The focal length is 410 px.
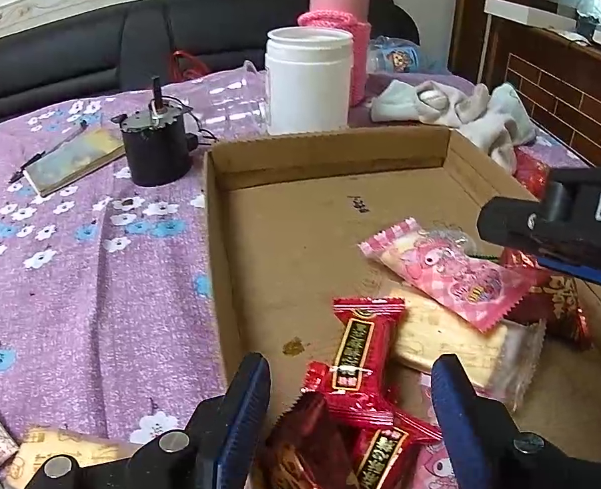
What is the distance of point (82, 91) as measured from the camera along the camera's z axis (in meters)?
1.183

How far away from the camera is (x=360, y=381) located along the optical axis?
0.150 m

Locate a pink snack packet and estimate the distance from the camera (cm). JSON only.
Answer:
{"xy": [449, 276], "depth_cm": 19.0}

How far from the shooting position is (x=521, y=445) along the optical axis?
64 mm

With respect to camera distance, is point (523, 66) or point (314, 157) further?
point (523, 66)

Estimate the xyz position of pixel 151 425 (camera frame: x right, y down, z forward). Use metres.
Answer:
(-0.073, 0.084, 0.172)

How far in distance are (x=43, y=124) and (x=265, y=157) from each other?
39.8cm

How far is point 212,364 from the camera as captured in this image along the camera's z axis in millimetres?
199

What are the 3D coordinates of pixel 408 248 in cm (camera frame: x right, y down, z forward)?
(5.8, 0.2, 21.5)

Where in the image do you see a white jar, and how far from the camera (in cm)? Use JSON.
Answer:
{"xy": [309, 79], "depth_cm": 35.0}

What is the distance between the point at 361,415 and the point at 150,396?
0.106m

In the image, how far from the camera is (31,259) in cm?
26.1

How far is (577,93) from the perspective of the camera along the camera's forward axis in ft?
2.711

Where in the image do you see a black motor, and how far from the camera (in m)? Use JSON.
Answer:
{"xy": [156, 145], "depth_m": 0.323}

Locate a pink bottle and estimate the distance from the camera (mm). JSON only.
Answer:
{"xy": [339, 15], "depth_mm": 401}

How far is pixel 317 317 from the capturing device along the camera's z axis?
0.216 m

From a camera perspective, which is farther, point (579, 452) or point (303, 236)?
point (303, 236)

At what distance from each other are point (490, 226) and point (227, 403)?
4.62 inches

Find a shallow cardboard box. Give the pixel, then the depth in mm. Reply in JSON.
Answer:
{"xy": [249, 222], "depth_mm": 282}

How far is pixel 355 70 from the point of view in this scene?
44.8cm

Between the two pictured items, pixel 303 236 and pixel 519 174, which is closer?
pixel 303 236

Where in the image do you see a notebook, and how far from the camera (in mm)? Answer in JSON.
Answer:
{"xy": [79, 159], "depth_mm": 380}

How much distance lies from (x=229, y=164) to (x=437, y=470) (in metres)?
0.246
